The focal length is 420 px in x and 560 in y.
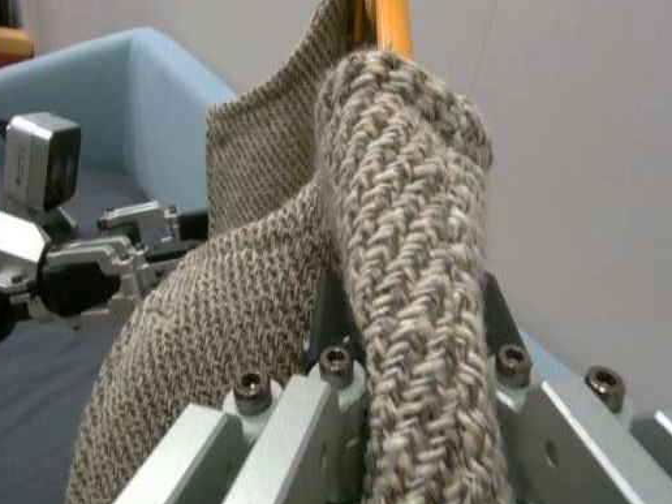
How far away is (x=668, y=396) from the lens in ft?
1.764

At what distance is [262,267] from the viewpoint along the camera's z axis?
15.4cm

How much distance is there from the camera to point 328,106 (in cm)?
12.4

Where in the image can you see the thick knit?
[408, 335]

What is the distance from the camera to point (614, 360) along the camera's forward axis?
1.923ft

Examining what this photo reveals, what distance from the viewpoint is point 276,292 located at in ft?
0.497
